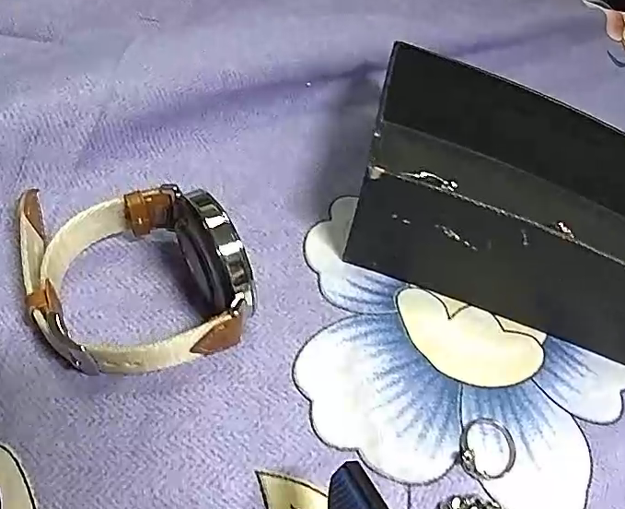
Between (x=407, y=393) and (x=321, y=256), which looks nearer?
(x=407, y=393)

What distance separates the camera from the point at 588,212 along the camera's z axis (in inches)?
9.89

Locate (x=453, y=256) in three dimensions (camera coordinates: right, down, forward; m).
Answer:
(0.047, 0.000, 0.184)

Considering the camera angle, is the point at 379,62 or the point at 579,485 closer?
the point at 579,485

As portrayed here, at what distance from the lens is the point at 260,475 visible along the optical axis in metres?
0.138

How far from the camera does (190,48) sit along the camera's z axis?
0.694 feet

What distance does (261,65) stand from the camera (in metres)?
0.225

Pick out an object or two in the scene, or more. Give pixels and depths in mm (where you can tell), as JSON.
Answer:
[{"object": "black open box", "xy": [571, 296], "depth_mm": 182}, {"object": "watch", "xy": [141, 278], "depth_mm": 170}, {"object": "silver hoop", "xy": [490, 444]}]

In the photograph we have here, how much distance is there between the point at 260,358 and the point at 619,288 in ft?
0.408

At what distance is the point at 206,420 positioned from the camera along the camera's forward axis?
14.4cm

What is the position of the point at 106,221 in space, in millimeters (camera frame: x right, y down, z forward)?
(-66, -11, 174)

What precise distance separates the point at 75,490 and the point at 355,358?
0.090 metres

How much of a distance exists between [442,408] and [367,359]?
0.028m

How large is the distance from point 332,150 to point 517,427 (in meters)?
0.131

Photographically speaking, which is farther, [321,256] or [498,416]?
[321,256]

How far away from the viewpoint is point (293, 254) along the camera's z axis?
0.194m

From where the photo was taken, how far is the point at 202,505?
0.127 meters

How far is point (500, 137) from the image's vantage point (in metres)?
0.249
